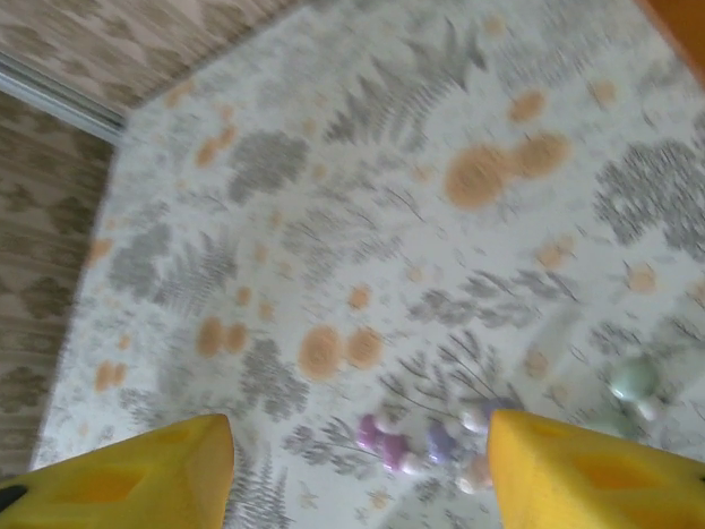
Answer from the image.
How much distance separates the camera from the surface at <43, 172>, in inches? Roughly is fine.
28
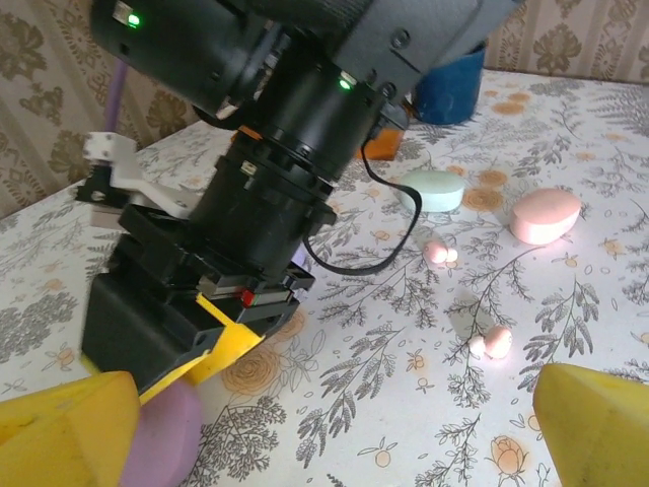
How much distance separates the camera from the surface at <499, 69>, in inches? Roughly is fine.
27
